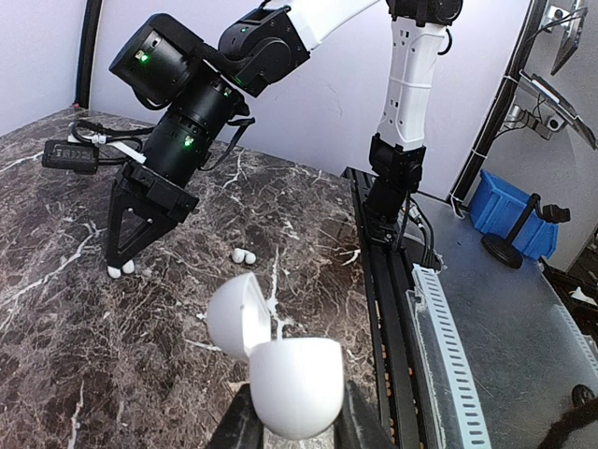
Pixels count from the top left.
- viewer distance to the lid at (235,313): 8.4 cm
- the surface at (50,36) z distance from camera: 49.4 cm
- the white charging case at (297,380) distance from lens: 6.6 cm
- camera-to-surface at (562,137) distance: 74.6 cm
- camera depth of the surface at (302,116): 69.8 cm
